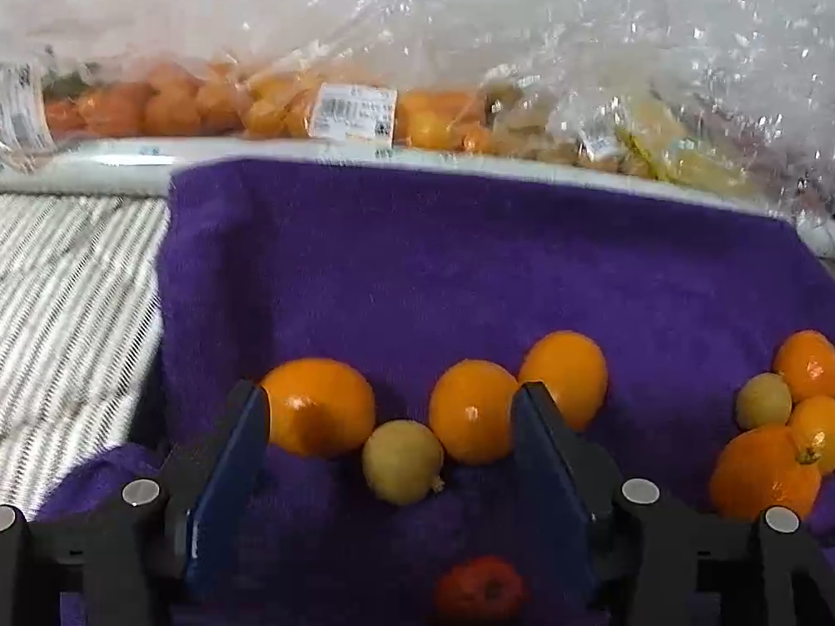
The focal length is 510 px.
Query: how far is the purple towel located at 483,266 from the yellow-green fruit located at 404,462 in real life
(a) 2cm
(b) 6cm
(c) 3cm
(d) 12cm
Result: d
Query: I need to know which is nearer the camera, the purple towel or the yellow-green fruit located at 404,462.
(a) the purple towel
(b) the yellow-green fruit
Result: b
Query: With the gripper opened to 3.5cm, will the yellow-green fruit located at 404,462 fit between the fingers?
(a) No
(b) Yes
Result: b
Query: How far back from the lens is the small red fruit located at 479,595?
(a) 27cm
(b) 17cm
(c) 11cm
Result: c
